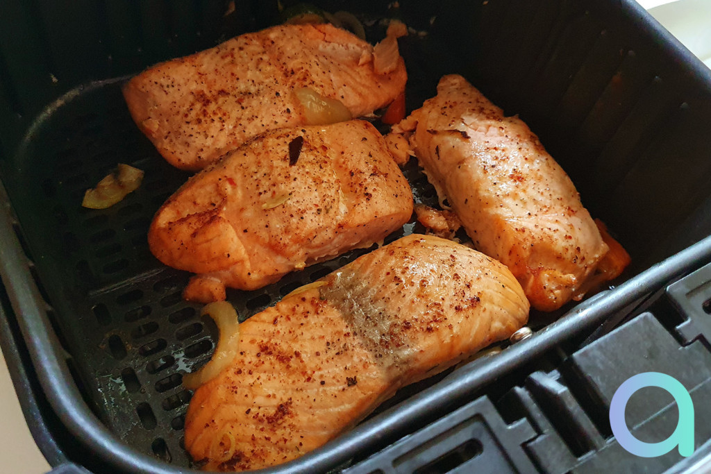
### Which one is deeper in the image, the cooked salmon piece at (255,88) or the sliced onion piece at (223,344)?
the cooked salmon piece

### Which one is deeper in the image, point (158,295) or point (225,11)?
point (225,11)

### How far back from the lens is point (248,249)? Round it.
12 inches

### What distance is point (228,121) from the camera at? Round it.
13 inches

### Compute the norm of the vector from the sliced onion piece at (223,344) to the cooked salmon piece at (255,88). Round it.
4 inches

